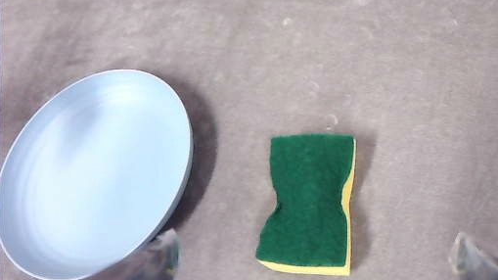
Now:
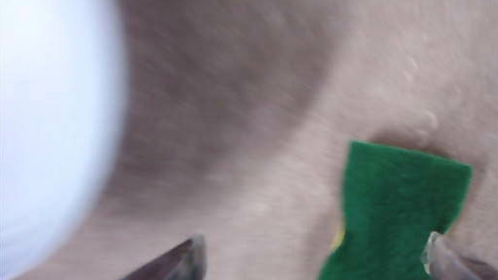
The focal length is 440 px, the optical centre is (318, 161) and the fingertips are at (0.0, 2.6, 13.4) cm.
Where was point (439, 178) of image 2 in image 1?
[331, 147]
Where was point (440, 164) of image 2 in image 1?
[331, 138]
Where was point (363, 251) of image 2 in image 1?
[288, 207]
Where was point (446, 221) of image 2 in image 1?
[342, 176]
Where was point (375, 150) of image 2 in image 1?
[286, 138]
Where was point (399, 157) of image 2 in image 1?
[302, 139]
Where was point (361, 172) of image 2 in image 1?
[280, 156]
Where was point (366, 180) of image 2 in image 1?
[283, 160]
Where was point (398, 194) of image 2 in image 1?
[305, 163]
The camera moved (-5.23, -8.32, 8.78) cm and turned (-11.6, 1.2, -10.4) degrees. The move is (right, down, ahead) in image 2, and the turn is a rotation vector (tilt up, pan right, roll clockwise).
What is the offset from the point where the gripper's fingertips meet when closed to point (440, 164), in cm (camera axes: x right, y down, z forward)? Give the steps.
Match in image 1: (331, 138)
Lens distortion: small
With the camera's turn undone = (331, 138) rotated by (11.6, -1.2, 10.4) degrees = (334, 49)
Shift in y = 49 - 164 = -115 px
Pixels from centre = 49 - 161 = -112 px
Depth = (focal length * move down - pixels from centre * move ahead) / shift = (440 * (-8.32) - (-112) * 8.78) / (-115) = (-3660.8 - (-983.36)) / (-115) = -2677.44 / (-115) = 23.3 cm
Right of the camera = (x - centre x) * depth / focal length = (440 - 318) * 23.3 / 440 = 6.5 cm
Down from the camera = (y - centre y) * depth / focal length = (164 - 161) * 23.3 / 440 = 0.2 cm
From the fingertips = (right, down, depth) - fingertips = (6.5, 0.2, 23.3) - (0.0, 2.6, 13.4) = (6.5, -2.4, 9.9) cm
Would closing now pinch that exact spot? no
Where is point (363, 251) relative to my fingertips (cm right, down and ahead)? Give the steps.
Match in image 1: (288, 207)
Lens distortion: small
With the camera's turn undone = (288, 207) rotated by (11.6, -1.2, 10.4) degrees = (279, 111)
Shift in y = 111 - 251 = -140 px
Pixels from centre = 111 - 161 = -50 px
Depth = (focal length * move down - pixels from centre * move ahead) / shift = (440 * (-8.32) - (-50) * 8.78) / (-140) = (-3660.8 - (-439)) / (-140) = -3221.8 / (-140) = 23.0 cm
Right of the camera = (x - centre x) * depth / focal length = (363 - 318) * 23.0 / 440 = 2.4 cm
Down from the camera = (y - centre y) * depth / focal length = (251 - 161) * 23.0 / 440 = 4.7 cm
From the fingertips = (right, down, depth) - fingertips = (2.4, 4.7, 23.0) - (0.0, 2.6, 13.4) = (2.4, 2.1, 9.6) cm
Would closing now pinch that exact spot? no
